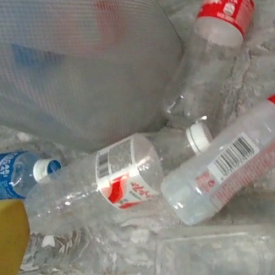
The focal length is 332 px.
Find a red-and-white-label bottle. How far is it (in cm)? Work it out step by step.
Position in the image: (105, 182)
Edge pixels: (104, 147), (131, 206)
Size in pixels = √((131 - 104)² + (206 - 147)²) = 65 px
True size ≈ 6.9 cm
Depth = focal length × true size / size in pixels = 332 × 6.9 / 65 = 35.2 cm
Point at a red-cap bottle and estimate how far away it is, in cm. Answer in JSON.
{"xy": [223, 21], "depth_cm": 37.0}
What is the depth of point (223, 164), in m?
0.290
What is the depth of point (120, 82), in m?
0.341
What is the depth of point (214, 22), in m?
0.372
